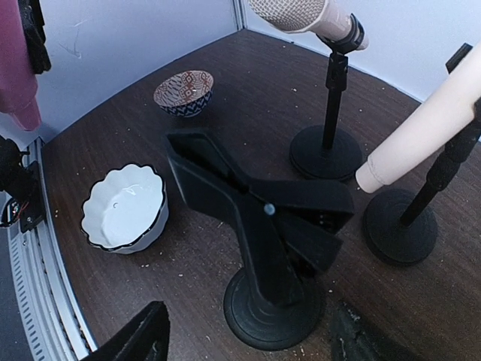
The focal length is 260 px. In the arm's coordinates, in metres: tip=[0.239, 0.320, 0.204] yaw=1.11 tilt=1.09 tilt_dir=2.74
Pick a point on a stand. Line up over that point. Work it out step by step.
Stand: pixel (400, 227)
Going straight down, the gripper lands at: (268, 337)
Error right in the picture ≈ 0.173 m
Error up in the picture ≈ 0.107 m
Picture right, in the arm's axes = (cos(yaw), sin(yaw)) = (cos(1.11), sin(1.11)) = (0.445, 0.896)
Picture up, in the arm's axes = (-sin(yaw), cos(yaw)) = (-0.896, 0.445)
Move = error right · picture right + error up · picture up = 0.173 · (0.445, 0.896) + 0.107 · (-0.896, 0.445) = (-0.019, 0.203) m
Goal = tip + move = (0.239, 0.320) + (-0.019, 0.203) = (0.220, 0.523) m
Length of the move = √((-0.019)² + 0.203²) = 0.204 m
Lined up to begin with (within 0.02 m)? 0.204 ≥ 0.02, so no
